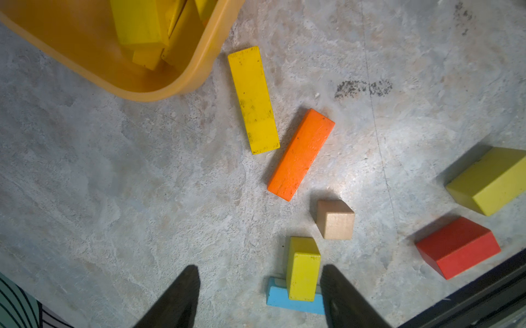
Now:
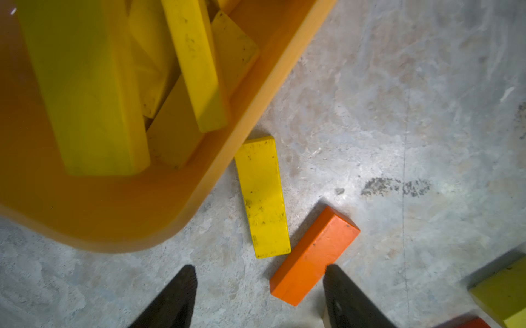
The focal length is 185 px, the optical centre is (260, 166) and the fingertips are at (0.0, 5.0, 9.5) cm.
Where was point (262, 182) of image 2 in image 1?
[252, 83]
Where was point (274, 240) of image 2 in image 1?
[265, 136]
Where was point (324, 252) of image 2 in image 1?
[307, 145]
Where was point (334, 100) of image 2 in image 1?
[303, 16]
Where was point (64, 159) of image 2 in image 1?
[117, 31]
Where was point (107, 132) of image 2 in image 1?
[144, 9]
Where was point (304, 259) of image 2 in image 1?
[291, 153]
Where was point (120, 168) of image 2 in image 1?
[152, 35]
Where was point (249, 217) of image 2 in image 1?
[244, 117]
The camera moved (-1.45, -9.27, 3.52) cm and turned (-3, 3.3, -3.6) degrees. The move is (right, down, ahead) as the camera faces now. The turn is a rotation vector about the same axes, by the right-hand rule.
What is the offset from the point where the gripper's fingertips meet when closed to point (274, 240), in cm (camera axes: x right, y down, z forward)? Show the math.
Match in image 1: (265, 136)
Lens distortion: small
With the camera's turn undone = (265, 136) rotated by (3, -3.3, 3.6) degrees = (257, 126)
Shift in y = 126 - 240 = -114 px
Pixels from centre = 126 - 166 = -40 px
Depth = (focal length · move down - pixels from centre · move ahead) / shift = (185 · (-9.27) - (-40) · 3.52) / (-114) = (-1714.95 - (-140.8)) / (-114) = -1574.15 / (-114) = 13.8 cm
Right of the camera ≈ 1.1 cm
Down from the camera ≈ 5.2 cm
From the fingertips = (right, down, depth) - fingertips = (1.1, 5.2, 13.8) - (0.0, 5.0, 9.5) = (1.1, 0.2, 4.3) cm
Between the fingers? no
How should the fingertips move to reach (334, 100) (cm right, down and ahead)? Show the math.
Match in image 1: (303, 16)
Lens distortion: small, but non-square pixels can throw off triangulation
Depth by eye ≈ 13.2 cm
Right of the camera ≈ 5.3 cm
Down from the camera ≈ -4.4 cm
From the fingertips = (right, down, depth) - fingertips = (5.3, -4.4, 13.2) - (0.0, 5.0, 9.5) = (5.3, -9.4, 3.7) cm
Between the fingers? no
